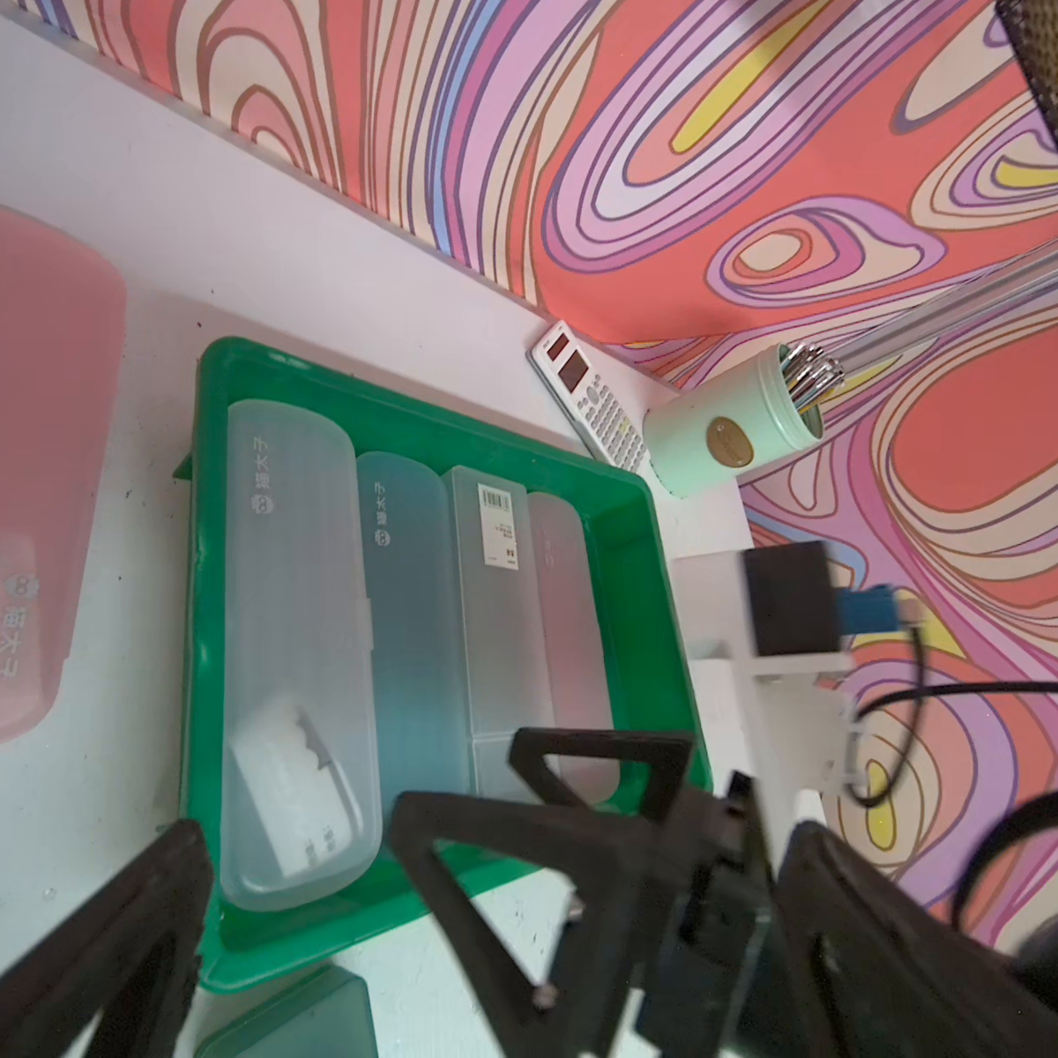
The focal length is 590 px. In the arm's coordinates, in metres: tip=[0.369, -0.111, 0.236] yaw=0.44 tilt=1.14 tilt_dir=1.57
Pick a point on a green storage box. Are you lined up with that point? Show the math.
Green storage box: at (257, 945)
Where the gripper would land if it went straight down: (120, 857)
Offset right in the image ≈ 0.038 m
Offset up in the image ≈ -0.027 m
Image right, in the arm's axes = (cos(yaw), sin(yaw)) = (cos(0.44), sin(0.44)) = (0.905, 0.426)
Image up, in the arm's axes = (-sin(yaw), cos(yaw)) = (-0.426, 0.905)
Move = offset right · image right + offset up · image up = 0.038 · (0.905, 0.426) + (-0.027) · (-0.426, 0.905) = (0.046, -0.008) m
Goal = tip + move = (0.369, -0.111) + (0.046, -0.008) = (0.415, -0.119) m
Distance to move = √(0.046² + (-0.008)²) = 0.047 m
Lined up (within 0.02 m)? 0.047 ≥ 0.02, so no
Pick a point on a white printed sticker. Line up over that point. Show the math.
White printed sticker: at (492, 497)
Where the gripper would land if it went straight down: (120, 857)
Offset right in the image ≈ 0.174 m
Offset up in the image ≈ 0.210 m
Image right, in the arm's axes = (cos(yaw), sin(yaw)) = (cos(0.44), sin(0.44)) = (0.905, 0.426)
Image up, in the arm's axes = (-sin(yaw), cos(yaw)) = (-0.426, 0.905)
Move = offset right · image right + offset up · image up = 0.174 · (0.905, 0.426) + 0.210 · (-0.426, 0.905) = (0.068, 0.264) m
Goal = tip + move = (0.369, -0.111) + (0.068, 0.264) = (0.437, 0.153) m
Distance to move = √(0.068² + 0.264²) = 0.273 m
Lined up already (within 0.02 m)? 0.273 ≥ 0.02, so no
